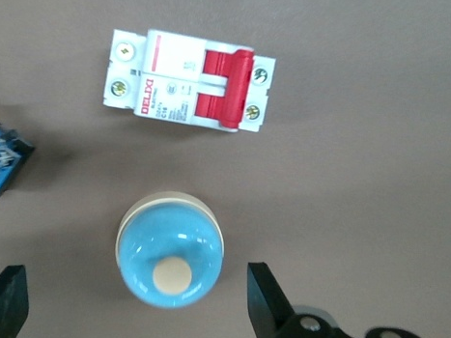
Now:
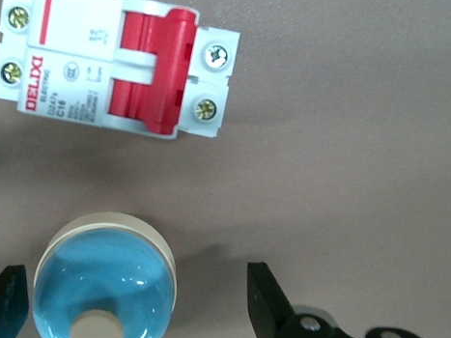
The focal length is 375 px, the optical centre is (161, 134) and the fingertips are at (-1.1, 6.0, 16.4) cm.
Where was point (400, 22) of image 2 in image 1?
[391, 45]
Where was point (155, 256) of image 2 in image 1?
[208, 221]
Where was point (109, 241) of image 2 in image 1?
[177, 211]
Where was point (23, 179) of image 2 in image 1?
[107, 166]
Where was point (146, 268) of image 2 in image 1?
[204, 230]
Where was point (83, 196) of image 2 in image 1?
[152, 178]
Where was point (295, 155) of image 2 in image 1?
[312, 146]
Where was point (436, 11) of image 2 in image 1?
[418, 36]
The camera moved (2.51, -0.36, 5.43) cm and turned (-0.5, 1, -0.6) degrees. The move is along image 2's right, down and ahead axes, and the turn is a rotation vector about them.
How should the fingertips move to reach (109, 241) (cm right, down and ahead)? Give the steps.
Match in image 1: (177, 211)
Lens distortion: small
With the camera's turn undone = (177, 211) rotated by (0.5, -1, 0.6) degrees = (170, 208)
Disparity in x = 170 - 109 = 61 px
Pixels from centre = 170 - 161 = 9 px
Depth = (focal length · move right - pixels from centre · move ahead) / disparity = (375 · 2.51 - 9 · 5.43) / 61 = (941.25 - 48.87) / 61 = 892.38 / 61 = 14.6 cm
Right of the camera = (x - centre x) · depth / focal length = (109 - 161) · 14.6 / 375 = -2.0 cm
Down from the camera = (y - centre y) · depth / focal length = (241 - 134) · 14.6 / 375 = 4.2 cm
Offset = (right, down, depth) - fingertips = (-2.0, 4.2, 14.6) - (-1.1, 6.0, 16.4) = (-0.9, -1.8, -1.8) cm
Between the fingers? no
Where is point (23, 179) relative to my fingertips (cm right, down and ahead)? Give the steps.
Match in image 1: (107, 166)
Lens distortion: small
With the camera's turn undone = (107, 166) rotated by (0.5, -1, 0.6) degrees = (100, 162)
Disparity in x = 100 - 23 = 77 px
Pixels from centre = 100 - 161 = -61 px
Depth = (focal length · move right - pixels from centre · move ahead) / disparity = (375 · 2.51 - (-61) · 5.43) / 77 = (941.25 - (-331.23)) / 77 = 1272.48 / 77 = 16.5 cm
Right of the camera = (x - centre x) · depth / focal length = (23 - 161) · 16.5 / 375 = -6.1 cm
Down from the camera = (y - centre y) · depth / focal length = (179 - 134) · 16.5 / 375 = 2.0 cm
Offset = (right, down, depth) - fingertips = (-6.1, 2.0, 16.5) - (-1.1, 6.0, 16.4) = (-5.0, -4.0, 0.1) cm
Between the fingers? no
